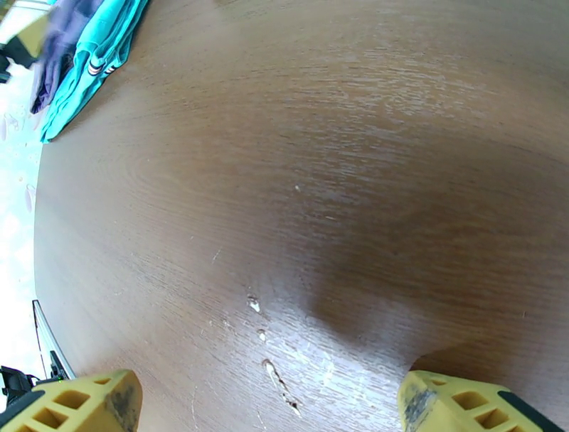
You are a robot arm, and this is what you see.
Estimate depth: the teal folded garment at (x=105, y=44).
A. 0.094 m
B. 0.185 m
B.
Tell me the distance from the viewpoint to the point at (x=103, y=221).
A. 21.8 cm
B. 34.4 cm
A.
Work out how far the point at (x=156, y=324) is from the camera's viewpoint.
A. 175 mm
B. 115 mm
A.
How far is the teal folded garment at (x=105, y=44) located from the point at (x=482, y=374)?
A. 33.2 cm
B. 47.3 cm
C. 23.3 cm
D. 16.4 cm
A.
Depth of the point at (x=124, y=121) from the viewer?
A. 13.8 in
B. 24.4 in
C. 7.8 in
C.
